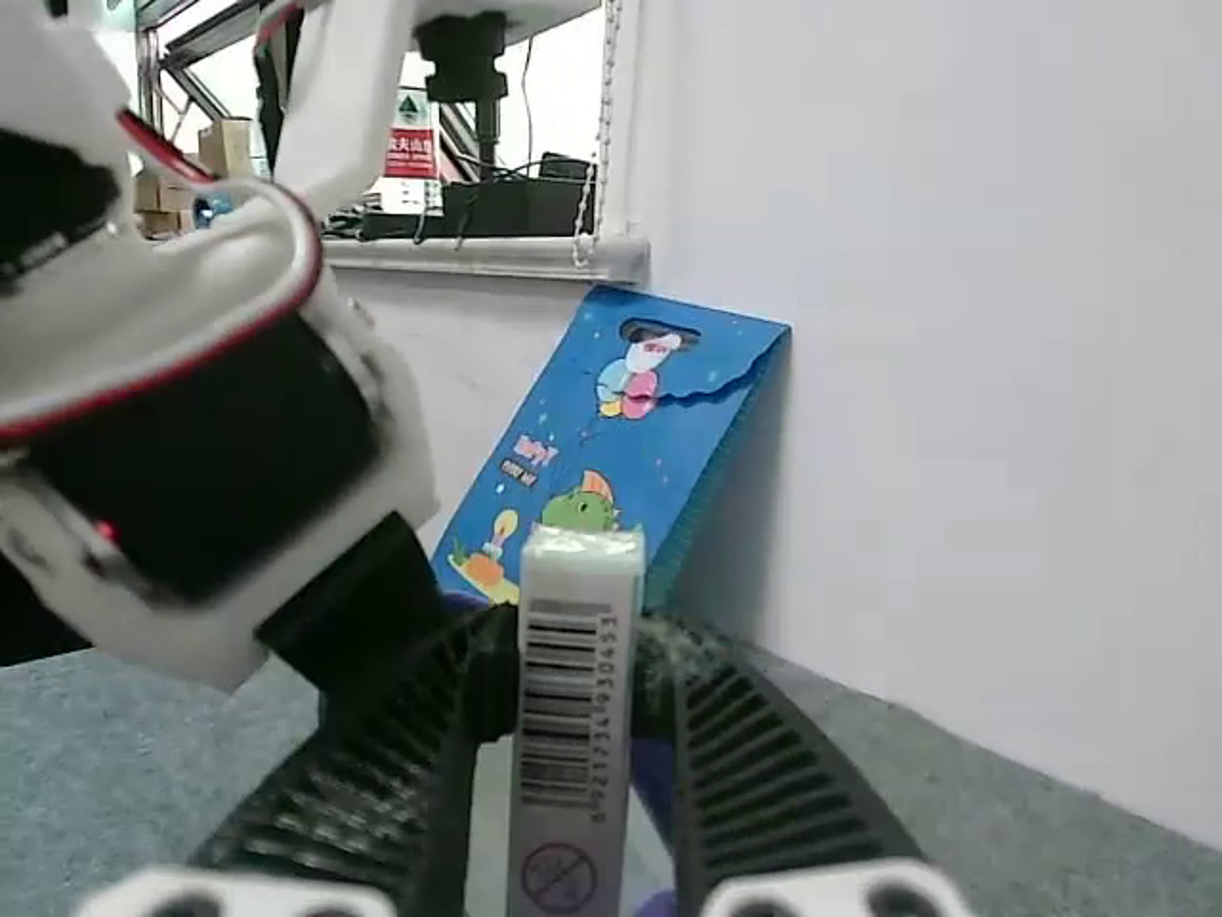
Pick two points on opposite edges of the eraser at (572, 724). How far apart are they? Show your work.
Physical span ≈ 1.5 cm
Opposite edges: (518, 721), (628, 728)
Span in pixels = √((628 − 518)² + (728 − 721)²) = 110 px
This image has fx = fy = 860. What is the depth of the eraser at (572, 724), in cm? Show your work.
Depth = focal length × physical span / span in pixels = 860 × 1.5 / 110 = 11.7 cm
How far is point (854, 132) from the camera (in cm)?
50.2
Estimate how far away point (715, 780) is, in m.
0.09
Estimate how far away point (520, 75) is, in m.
0.94
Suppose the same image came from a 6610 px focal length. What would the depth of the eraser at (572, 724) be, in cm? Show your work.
Depth = focal length × physical span / span in pixels = 6610 × 1.5 / 110 = 90.1 cm
